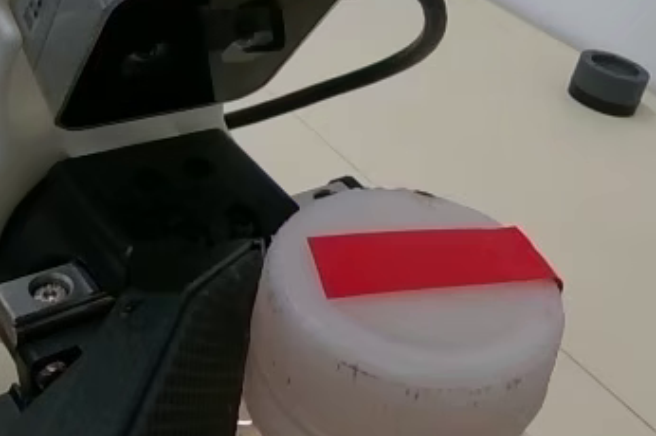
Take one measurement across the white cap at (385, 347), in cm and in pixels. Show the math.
Real size ≈ 3.9 cm
Opposite edges: (255, 315), (547, 388)
Size in the image = √((547 - 255)² + (388 - 315)²) = 301 px
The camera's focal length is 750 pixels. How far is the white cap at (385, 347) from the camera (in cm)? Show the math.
Depth = focal length · real size / size in the image = 750 · 3.9 / 301 = 9.7 cm
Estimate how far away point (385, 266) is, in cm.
10.2
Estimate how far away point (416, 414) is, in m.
0.089
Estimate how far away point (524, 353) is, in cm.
9.5
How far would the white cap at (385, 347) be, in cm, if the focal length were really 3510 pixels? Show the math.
Depth = focal length · real size / size in the image = 3510 · 3.9 / 301 = 45.5 cm
